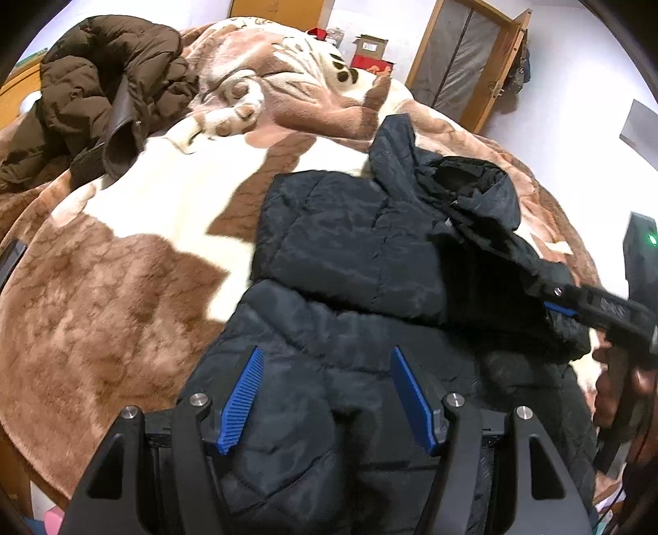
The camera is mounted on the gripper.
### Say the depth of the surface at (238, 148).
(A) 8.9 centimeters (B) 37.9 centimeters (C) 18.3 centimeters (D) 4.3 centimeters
(B)

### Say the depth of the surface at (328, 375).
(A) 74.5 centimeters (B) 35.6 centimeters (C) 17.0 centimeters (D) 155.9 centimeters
(C)

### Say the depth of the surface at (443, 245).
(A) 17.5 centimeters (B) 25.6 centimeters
(B)

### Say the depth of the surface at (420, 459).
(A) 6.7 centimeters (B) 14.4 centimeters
(B)

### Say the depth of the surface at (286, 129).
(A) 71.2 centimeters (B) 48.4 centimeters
(B)

